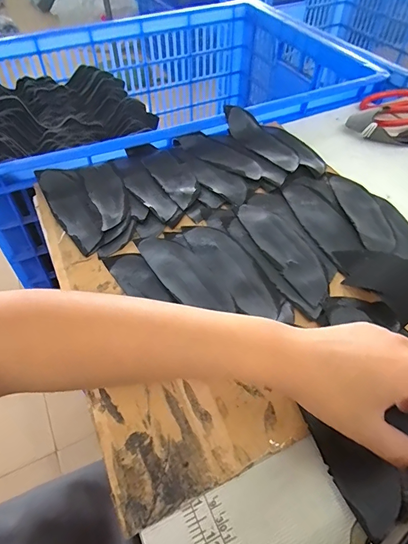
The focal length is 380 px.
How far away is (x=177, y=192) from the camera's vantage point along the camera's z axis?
1.479 ft

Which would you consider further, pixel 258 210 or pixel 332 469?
pixel 258 210

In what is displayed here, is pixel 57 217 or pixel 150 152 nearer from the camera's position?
pixel 57 217

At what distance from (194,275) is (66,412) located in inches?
34.36

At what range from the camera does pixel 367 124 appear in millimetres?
528

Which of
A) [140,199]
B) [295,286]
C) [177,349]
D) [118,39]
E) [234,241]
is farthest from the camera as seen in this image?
[118,39]

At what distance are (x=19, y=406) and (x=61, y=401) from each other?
10.9cm

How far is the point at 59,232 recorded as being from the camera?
0.410m

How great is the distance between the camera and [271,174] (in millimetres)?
470

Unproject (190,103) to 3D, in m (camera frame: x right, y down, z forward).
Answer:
(-0.038, -0.451, 0.999)

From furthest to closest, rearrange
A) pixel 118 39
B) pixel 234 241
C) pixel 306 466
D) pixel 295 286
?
pixel 118 39
pixel 234 241
pixel 295 286
pixel 306 466

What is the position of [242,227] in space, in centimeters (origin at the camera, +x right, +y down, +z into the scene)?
(4.2, -4.9, 41.4)

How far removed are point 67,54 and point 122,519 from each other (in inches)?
34.06

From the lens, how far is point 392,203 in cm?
45.2

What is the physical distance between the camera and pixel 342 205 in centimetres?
43.2

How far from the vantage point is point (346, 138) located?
54.4cm

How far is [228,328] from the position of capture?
244 millimetres

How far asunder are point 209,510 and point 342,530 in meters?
0.086

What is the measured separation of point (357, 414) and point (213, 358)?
9.1 centimetres

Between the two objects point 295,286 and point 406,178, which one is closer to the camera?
point 295,286

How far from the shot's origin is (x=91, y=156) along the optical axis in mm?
483

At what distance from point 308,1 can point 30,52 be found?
857 mm

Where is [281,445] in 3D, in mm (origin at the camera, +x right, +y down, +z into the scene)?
(56, 125, 279)
